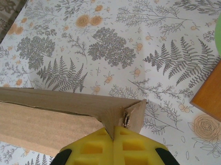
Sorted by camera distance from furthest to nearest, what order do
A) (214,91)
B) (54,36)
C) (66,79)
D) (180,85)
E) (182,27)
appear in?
(54,36), (66,79), (182,27), (180,85), (214,91)

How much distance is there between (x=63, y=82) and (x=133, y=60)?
178 millimetres

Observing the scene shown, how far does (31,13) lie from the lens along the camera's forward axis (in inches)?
17.55

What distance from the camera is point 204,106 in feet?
0.697

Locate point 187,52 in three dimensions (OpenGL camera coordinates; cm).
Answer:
(14.7, 5.8, -25.8)

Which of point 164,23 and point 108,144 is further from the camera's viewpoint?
point 164,23

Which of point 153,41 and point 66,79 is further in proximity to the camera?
point 66,79

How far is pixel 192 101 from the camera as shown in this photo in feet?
0.724

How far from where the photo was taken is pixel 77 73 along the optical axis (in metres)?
0.326

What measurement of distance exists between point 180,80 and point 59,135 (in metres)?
0.225

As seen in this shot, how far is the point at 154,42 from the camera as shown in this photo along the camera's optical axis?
28.4 centimetres

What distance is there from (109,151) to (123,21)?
0.317 meters

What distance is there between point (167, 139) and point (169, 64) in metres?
0.140

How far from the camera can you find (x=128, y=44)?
0.993 feet

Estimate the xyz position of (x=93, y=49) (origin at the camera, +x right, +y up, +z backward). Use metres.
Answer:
(-0.045, 0.080, -0.329)

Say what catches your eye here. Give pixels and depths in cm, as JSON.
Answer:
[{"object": "wooden square", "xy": [207, 96], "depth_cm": 21.5}]

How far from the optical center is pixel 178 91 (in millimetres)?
246

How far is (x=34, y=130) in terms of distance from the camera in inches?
4.82
